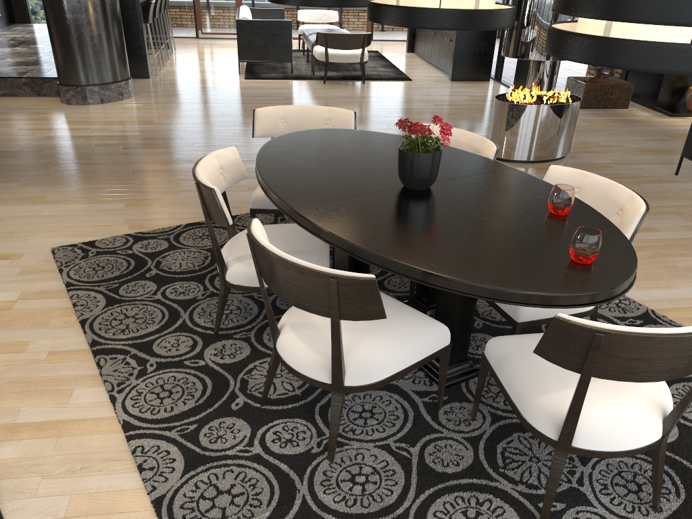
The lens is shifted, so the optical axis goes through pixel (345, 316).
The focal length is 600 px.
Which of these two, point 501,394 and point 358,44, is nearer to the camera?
point 501,394

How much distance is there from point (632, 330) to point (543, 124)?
4.29 m

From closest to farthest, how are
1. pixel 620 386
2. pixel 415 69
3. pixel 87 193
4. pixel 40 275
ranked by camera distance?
pixel 620 386
pixel 40 275
pixel 87 193
pixel 415 69

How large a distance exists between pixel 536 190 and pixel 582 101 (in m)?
5.90

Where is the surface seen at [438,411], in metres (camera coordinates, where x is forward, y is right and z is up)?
(2.48, 0.39, -0.39)

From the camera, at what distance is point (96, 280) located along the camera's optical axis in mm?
3351

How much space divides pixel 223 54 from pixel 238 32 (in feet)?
6.88

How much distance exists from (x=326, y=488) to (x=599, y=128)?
20.3ft

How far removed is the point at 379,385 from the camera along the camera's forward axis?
7.03 feet

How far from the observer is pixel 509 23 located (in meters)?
2.12

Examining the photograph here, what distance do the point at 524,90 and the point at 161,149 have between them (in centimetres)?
336

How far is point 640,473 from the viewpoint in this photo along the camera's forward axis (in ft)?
7.26

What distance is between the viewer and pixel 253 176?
4997 mm

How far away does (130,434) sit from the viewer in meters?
2.31

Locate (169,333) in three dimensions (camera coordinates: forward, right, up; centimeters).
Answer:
(291, -86, -8)

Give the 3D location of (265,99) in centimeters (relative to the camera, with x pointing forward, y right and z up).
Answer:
(756, -102, 275)

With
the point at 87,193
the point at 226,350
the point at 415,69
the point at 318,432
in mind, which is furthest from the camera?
the point at 415,69

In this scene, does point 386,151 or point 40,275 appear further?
point 40,275

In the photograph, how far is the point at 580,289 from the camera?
1831 millimetres

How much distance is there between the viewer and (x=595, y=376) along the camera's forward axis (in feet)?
5.57

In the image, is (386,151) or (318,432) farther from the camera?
(386,151)

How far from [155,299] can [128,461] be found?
1.19 m

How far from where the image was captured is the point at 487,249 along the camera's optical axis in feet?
6.77
